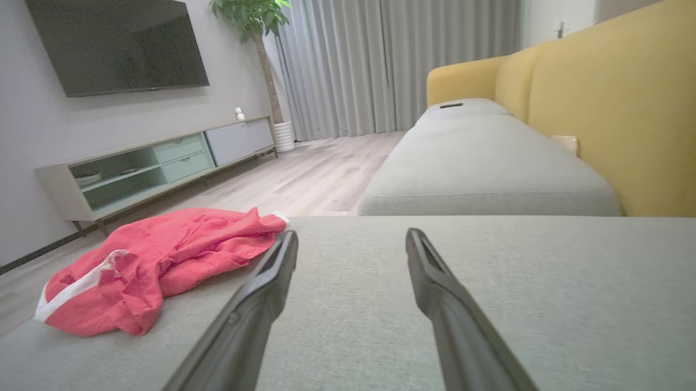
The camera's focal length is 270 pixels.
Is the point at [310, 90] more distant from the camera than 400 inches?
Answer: No
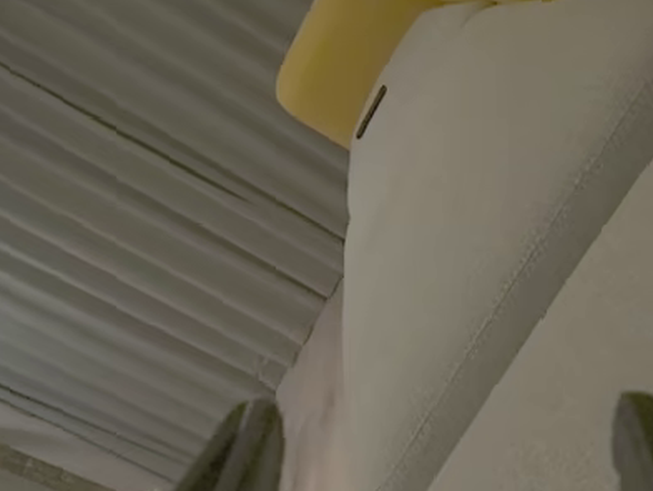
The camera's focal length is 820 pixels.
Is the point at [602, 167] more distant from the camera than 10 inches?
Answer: Yes
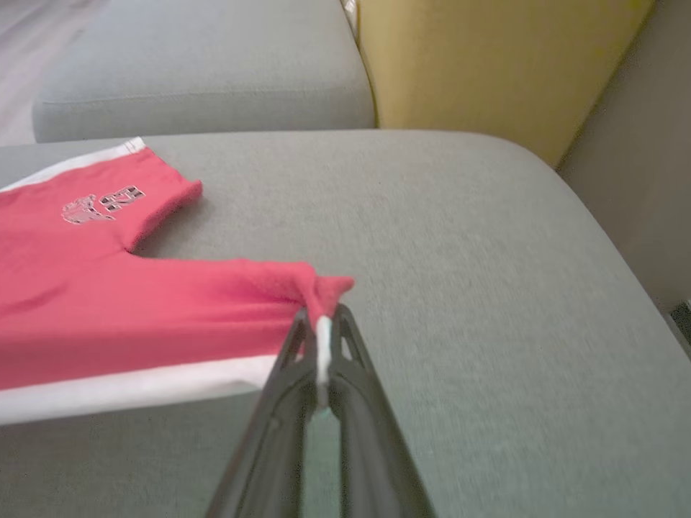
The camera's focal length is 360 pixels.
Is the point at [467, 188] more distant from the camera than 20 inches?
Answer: No
